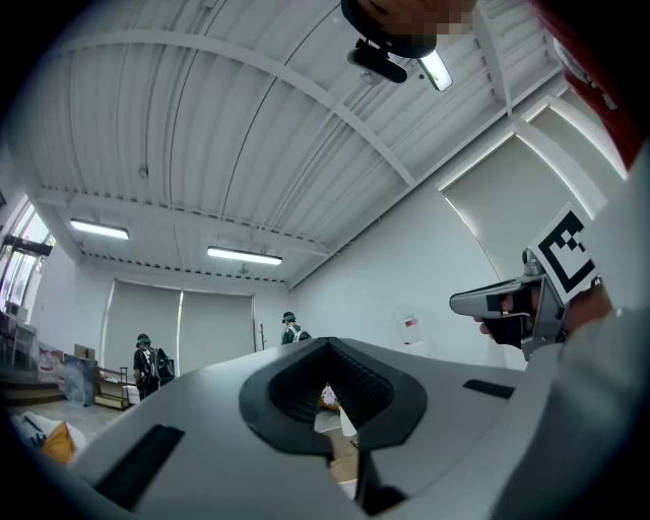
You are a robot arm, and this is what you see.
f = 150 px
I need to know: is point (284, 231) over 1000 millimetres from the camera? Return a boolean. True
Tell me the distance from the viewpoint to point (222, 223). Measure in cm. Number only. 198.3
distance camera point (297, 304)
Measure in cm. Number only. 413.4
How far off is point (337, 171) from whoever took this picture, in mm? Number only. 1794
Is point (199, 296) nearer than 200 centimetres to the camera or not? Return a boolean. False
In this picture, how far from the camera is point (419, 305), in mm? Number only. 1745
